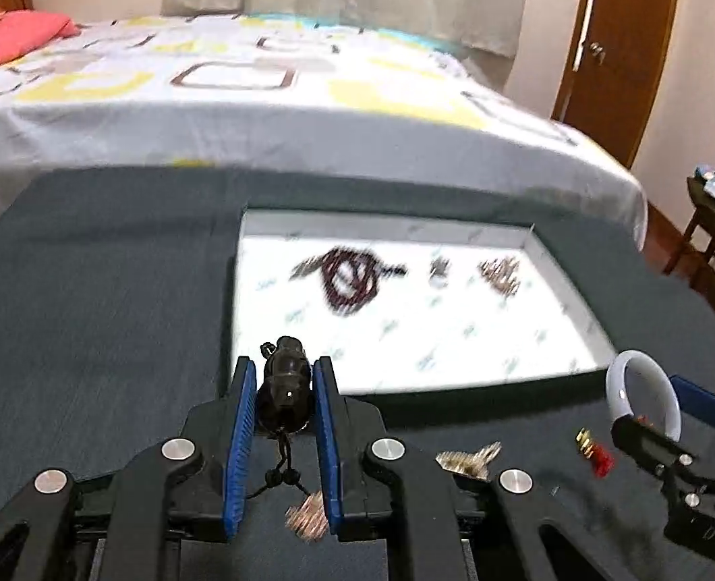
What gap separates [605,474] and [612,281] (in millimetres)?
312

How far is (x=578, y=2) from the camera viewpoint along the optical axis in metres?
1.605

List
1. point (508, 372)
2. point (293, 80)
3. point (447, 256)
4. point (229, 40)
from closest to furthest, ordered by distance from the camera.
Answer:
point (508, 372)
point (447, 256)
point (293, 80)
point (229, 40)

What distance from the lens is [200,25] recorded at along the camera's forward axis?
121.8 centimetres

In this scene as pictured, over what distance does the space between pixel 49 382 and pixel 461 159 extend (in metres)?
0.580

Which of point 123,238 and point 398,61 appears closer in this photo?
point 123,238

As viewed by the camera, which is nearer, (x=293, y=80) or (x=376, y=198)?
(x=376, y=198)

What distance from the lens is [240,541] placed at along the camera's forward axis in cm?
18.9

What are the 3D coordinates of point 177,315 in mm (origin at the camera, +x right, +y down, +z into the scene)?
(-139, 21, 302)

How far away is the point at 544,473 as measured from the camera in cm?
25.6

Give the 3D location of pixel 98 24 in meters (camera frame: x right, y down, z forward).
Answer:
(-1.101, -1.192, 1.300)

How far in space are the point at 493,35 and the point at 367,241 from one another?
183.0cm

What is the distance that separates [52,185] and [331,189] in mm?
384

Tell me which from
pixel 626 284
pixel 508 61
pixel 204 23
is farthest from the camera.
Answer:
pixel 508 61

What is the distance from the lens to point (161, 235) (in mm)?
379

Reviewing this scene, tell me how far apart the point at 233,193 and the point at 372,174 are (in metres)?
0.203

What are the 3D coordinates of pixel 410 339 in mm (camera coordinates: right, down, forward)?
(43, 39, 330)

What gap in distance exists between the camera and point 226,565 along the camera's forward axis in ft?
0.581

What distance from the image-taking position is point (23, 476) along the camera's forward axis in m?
0.171

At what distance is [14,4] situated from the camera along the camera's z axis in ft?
3.604

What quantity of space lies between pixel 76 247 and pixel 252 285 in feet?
0.609

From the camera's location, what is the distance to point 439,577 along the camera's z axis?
0.158ft
